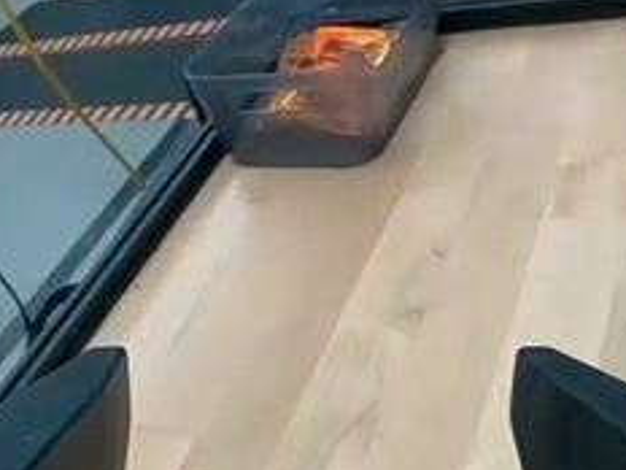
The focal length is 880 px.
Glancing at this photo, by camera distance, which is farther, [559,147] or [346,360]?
[559,147]

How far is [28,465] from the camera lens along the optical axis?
0.071 m

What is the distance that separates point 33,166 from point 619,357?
2518 mm

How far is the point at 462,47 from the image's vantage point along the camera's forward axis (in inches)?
27.80

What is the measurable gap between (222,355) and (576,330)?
19.2 centimetres

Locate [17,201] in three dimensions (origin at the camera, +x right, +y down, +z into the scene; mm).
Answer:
(-887, -101, 2559)

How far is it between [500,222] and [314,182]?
145 millimetres

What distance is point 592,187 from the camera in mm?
529

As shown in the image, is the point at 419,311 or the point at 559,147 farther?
the point at 559,147

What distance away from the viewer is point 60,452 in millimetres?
76

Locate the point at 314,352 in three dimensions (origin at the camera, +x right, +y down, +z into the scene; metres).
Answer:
(0.000, 0.065, 0.485)

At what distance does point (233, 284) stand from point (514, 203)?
0.178 metres

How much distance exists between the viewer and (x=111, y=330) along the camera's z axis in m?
0.548

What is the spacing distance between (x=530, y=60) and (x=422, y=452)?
35.6cm

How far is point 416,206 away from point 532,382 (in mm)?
461

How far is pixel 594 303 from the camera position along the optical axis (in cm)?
45.7

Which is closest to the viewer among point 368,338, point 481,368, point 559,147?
point 481,368

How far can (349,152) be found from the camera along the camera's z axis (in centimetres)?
61.0

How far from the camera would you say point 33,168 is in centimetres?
269.0

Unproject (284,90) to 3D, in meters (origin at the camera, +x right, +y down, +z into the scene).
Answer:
(-0.020, -0.098, 0.595)

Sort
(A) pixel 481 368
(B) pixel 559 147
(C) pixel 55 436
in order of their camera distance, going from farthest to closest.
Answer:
(B) pixel 559 147 → (A) pixel 481 368 → (C) pixel 55 436

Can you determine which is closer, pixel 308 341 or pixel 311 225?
pixel 308 341

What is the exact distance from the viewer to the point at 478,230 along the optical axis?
52.6 centimetres
